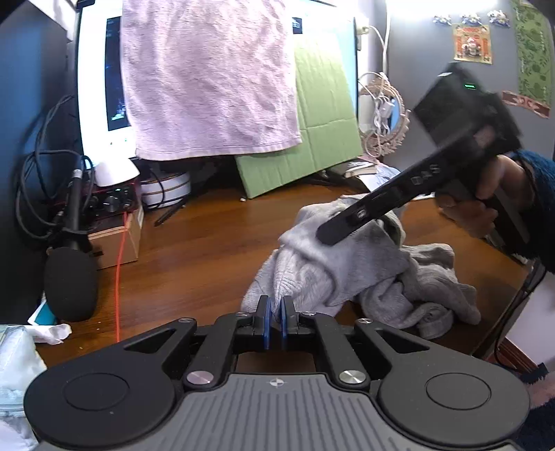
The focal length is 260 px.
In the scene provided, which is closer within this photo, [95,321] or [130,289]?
[95,321]

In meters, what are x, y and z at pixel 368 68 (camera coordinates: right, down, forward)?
(0.257, -0.489, 0.577)

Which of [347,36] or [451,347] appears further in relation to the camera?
[347,36]

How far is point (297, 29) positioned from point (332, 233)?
489 millimetres

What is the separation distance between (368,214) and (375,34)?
0.690 meters

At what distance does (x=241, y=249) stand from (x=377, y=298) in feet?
0.608

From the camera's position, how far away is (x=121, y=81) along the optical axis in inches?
12.06

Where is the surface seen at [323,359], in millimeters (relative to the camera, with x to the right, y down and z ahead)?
(14, 37, 74)

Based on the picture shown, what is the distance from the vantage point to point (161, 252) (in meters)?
0.325

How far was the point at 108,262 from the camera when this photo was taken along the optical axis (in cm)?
28.8

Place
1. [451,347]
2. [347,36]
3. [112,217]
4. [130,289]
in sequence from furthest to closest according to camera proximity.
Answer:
[347,36] > [112,217] > [130,289] > [451,347]

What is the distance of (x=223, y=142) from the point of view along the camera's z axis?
0.415 meters

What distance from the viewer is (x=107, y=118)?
32.6 cm

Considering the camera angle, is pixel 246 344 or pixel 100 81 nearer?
pixel 246 344

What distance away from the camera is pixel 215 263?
0.304m

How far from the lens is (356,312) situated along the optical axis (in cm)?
23.1

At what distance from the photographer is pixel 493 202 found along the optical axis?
0.150 m

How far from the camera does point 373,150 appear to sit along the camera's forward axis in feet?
2.083

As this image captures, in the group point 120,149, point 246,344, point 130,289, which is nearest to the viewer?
point 246,344

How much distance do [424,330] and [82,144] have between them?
0.535m

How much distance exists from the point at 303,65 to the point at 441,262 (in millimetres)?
433

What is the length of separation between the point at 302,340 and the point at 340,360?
0.031 metres

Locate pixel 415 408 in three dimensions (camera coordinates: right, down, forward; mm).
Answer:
(32, 39, 45)
